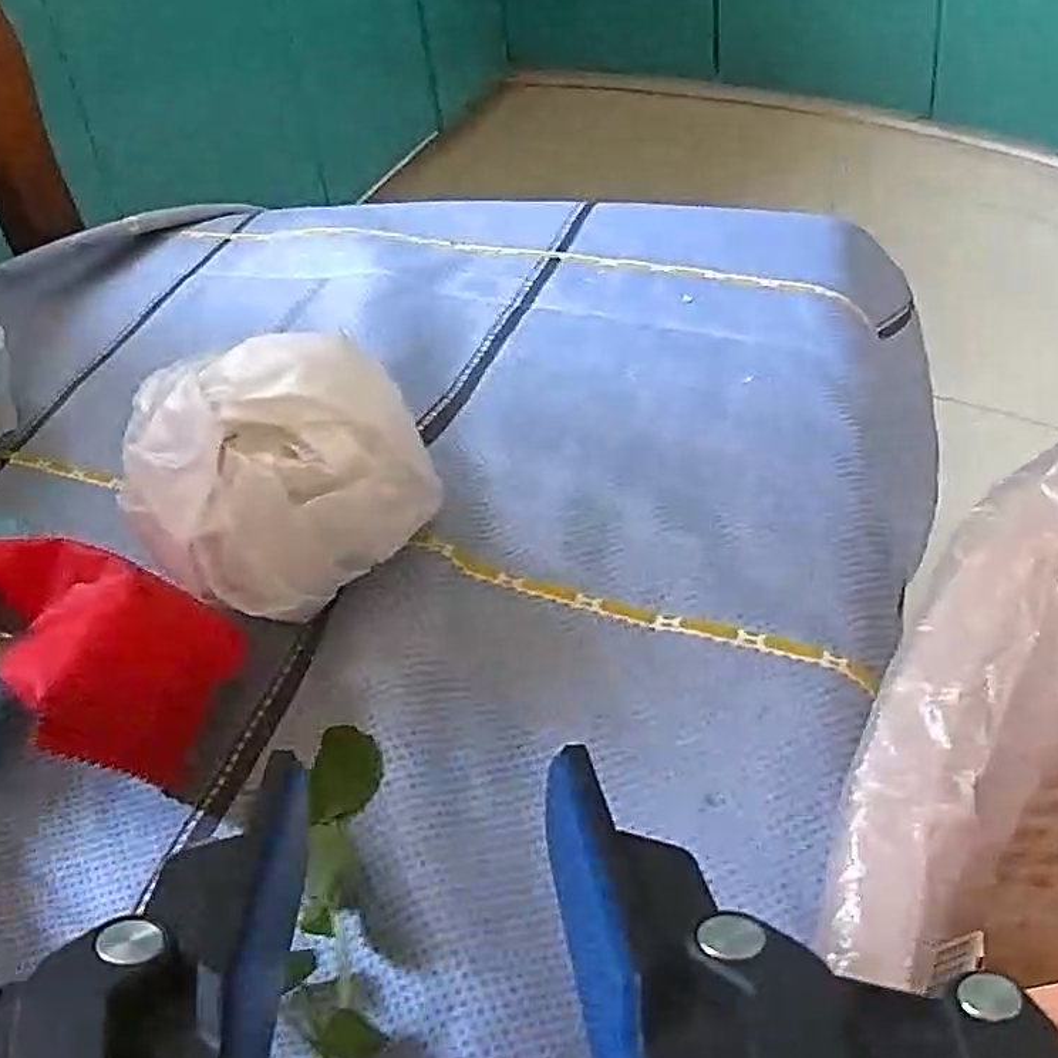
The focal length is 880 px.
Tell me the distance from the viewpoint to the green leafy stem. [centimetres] 17.3 cm
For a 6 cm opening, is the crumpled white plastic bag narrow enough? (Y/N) N
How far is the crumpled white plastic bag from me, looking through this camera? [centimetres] 19.2 cm
